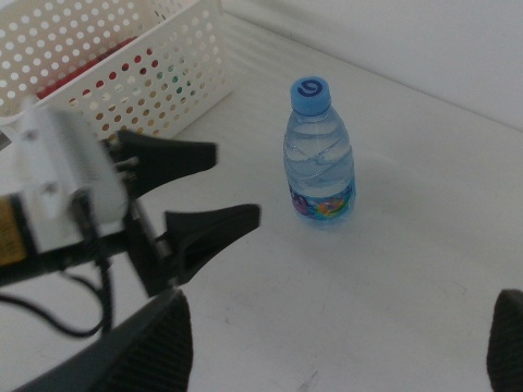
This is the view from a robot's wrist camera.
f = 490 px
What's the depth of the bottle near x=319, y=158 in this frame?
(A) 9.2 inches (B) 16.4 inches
(B)
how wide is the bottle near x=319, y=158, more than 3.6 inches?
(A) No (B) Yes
(A)
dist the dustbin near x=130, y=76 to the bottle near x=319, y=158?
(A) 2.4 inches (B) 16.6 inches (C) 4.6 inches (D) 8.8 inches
(D)
